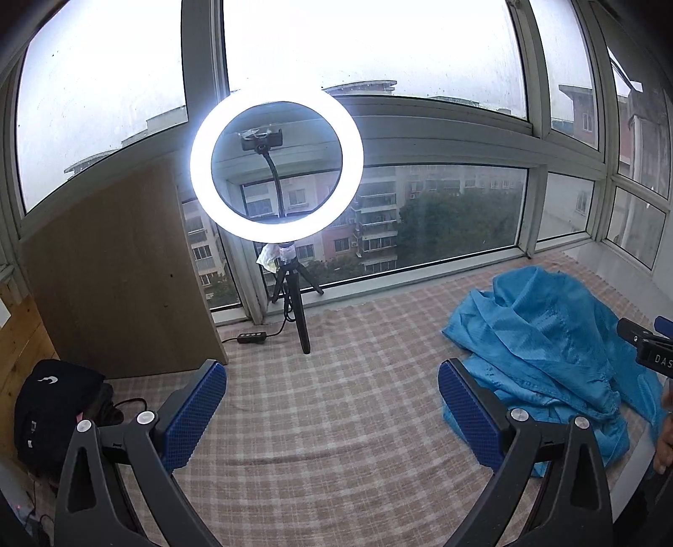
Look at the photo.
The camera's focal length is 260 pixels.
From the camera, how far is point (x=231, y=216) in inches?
roughly 14.2 in
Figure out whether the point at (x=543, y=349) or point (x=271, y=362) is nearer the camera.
the point at (x=543, y=349)
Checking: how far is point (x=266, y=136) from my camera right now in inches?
roughly 13.9 in
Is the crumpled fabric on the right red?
No, it's blue.
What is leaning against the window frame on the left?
It is a plain brown board.
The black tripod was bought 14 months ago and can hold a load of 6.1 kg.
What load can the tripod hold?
The tripod can hold 6.1 kg.
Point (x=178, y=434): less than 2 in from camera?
no
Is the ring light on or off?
It's on.
